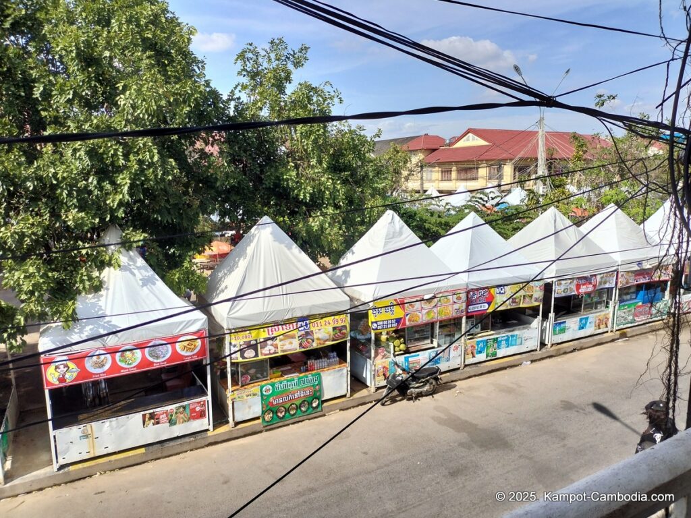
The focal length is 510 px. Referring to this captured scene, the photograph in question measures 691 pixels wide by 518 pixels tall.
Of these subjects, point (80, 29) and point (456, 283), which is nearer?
point (80, 29)

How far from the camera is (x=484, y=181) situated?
4362cm

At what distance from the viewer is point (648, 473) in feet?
5.21

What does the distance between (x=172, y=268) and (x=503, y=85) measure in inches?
360

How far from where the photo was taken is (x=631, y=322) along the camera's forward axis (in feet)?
55.7

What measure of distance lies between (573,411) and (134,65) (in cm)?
1183

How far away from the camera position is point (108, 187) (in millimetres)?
9422

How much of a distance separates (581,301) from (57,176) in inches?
584

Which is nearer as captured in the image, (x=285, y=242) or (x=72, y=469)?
(x=72, y=469)

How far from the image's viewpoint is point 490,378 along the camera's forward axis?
13.5 meters

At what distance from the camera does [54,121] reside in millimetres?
9609

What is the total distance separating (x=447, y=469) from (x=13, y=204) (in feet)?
29.2

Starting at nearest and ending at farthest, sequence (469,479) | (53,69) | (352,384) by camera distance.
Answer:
(469,479)
(53,69)
(352,384)

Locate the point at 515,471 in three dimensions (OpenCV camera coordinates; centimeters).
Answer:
(291, 363, 875)

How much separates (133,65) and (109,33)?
760 mm

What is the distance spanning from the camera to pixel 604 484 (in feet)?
4.97

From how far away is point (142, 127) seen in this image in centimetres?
967

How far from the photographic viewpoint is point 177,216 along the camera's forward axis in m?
10.9

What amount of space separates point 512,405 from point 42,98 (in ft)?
38.0

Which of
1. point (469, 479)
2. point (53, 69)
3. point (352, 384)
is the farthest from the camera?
point (352, 384)

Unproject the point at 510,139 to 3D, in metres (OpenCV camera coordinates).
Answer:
(14.73, -10.63, 45.62)

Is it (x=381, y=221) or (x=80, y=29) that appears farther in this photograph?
(x=381, y=221)

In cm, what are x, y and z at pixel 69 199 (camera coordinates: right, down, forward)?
(-484, -104, 897)
